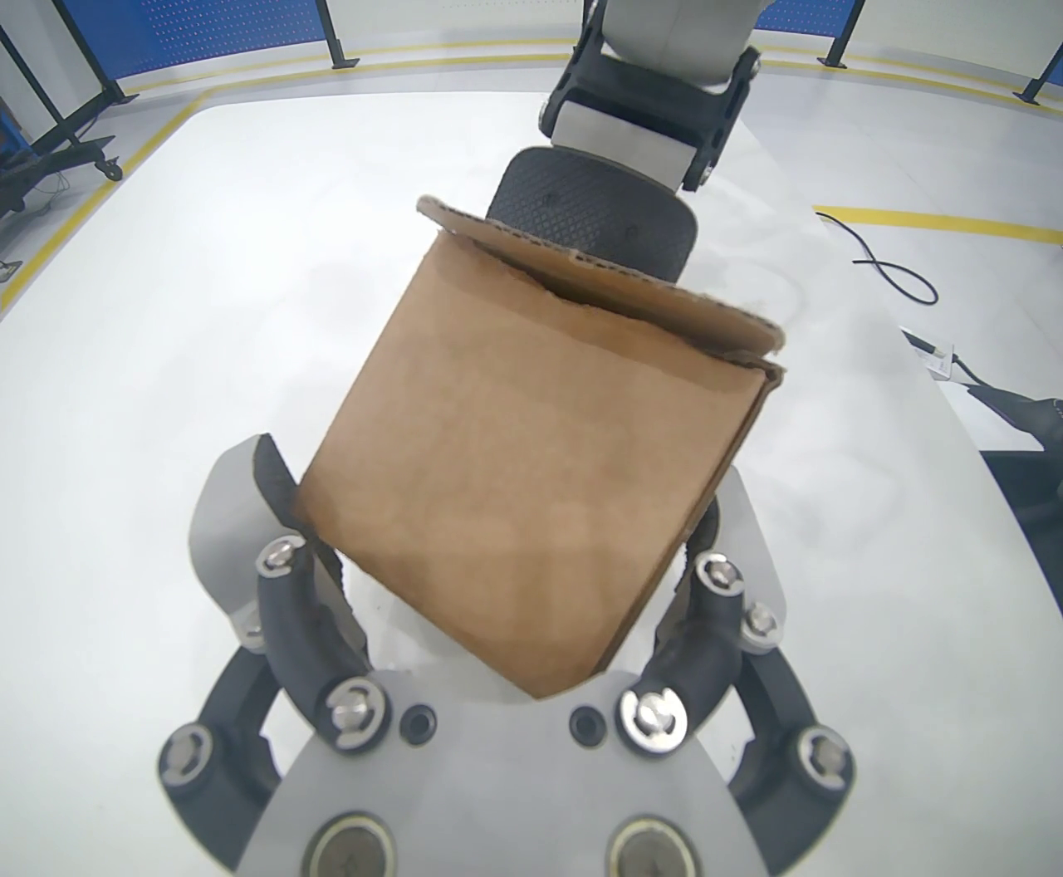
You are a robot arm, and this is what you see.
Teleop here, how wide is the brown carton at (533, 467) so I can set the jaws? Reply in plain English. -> It measures about 3.3 inches.
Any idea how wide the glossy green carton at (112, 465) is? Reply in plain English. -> This photo doesn't show any glossy green carton.
